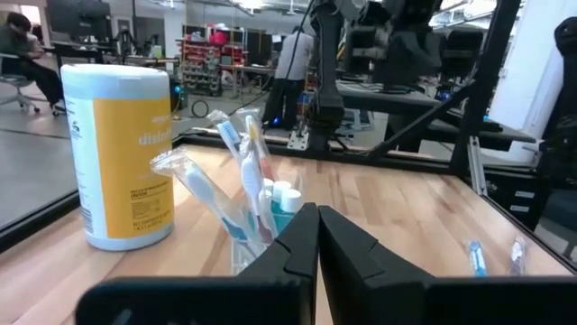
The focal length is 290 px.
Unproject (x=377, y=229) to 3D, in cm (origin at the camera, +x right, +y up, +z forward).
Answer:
(13.7, -10.2, 46.3)

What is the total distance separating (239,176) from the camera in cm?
61.1

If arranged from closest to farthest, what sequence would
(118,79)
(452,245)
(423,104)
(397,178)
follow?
(118,79)
(452,245)
(397,178)
(423,104)

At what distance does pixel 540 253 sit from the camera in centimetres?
44.0

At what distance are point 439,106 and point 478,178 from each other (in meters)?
0.194

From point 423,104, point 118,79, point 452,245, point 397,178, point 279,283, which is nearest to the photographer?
point 279,283

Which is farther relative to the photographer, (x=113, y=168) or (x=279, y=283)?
(x=113, y=168)

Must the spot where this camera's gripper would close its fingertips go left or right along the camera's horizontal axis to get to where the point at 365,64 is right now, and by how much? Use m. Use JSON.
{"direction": "right", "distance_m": 0.101}

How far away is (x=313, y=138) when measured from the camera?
29.46 inches

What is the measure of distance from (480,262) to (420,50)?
0.302 meters

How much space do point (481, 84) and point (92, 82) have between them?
0.726 m

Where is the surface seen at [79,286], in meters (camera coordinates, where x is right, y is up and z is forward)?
(-0.224, -0.129, 0.306)

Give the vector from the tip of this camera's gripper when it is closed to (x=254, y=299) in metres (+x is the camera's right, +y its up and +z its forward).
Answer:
(-0.015, 0.003, -0.074)

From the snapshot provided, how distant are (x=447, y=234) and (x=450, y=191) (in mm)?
195

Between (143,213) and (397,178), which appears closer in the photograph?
(143,213)

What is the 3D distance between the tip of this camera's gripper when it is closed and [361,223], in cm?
38.8

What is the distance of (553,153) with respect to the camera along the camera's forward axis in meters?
0.698

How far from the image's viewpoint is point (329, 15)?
68.5 cm

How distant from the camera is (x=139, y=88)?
1.019 feet

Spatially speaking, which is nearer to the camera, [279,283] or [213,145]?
[279,283]

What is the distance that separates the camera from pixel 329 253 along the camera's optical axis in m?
0.086

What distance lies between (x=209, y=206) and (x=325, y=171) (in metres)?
0.458

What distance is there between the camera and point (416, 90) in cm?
114.5

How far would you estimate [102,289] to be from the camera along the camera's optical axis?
0.114ft

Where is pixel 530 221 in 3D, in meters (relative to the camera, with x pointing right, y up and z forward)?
(0.620, -0.146, 0.746)

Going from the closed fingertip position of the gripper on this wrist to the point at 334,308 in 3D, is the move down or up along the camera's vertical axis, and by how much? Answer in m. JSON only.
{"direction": "down", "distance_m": 0.022}

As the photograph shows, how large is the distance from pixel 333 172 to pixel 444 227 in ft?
0.854
